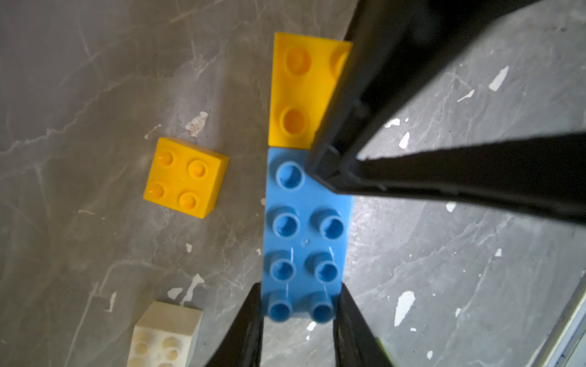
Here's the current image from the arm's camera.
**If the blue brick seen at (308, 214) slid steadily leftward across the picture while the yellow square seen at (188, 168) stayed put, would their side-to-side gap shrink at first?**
yes

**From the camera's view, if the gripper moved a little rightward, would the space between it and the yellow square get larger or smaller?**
larger

